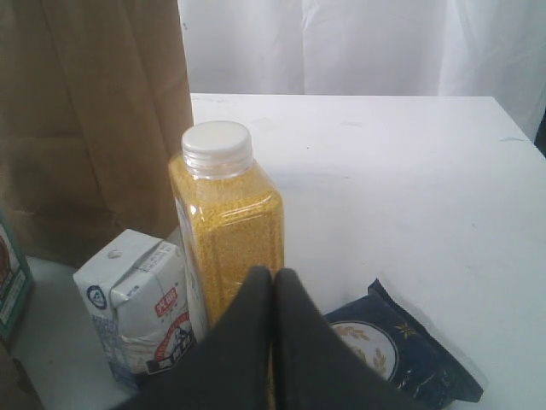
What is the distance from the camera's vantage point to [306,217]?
1.399ft

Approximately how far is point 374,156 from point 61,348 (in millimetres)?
386

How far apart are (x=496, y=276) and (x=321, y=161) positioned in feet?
0.802

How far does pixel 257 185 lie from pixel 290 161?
313mm

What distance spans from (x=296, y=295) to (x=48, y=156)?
28.3 cm

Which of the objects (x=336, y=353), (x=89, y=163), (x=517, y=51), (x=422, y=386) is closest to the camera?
(x=336, y=353)

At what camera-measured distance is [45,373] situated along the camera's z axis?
0.962 feet

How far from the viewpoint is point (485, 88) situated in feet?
2.416

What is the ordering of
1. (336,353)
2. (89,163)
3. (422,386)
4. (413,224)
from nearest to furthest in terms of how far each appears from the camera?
(336,353) < (422,386) < (89,163) < (413,224)

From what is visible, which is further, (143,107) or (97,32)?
(143,107)

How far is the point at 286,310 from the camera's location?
0.084 meters

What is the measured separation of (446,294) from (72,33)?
0.321m

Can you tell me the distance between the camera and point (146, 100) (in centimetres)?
32.8

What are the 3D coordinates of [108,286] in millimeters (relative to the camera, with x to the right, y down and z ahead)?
(-85, 48, 220)

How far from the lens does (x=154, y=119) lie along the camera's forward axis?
34.3 centimetres

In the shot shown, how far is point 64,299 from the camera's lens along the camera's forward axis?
35.3 cm

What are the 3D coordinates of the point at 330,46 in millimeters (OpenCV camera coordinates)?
(103, -263, 758)

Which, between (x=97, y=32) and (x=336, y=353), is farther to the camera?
(x=97, y=32)

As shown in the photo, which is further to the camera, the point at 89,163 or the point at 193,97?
the point at 193,97

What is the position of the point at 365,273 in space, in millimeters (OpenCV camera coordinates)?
(77, 68, 353)

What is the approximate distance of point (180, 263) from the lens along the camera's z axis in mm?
248

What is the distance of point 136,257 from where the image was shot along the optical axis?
237mm

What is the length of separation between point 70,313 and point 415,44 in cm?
67.1
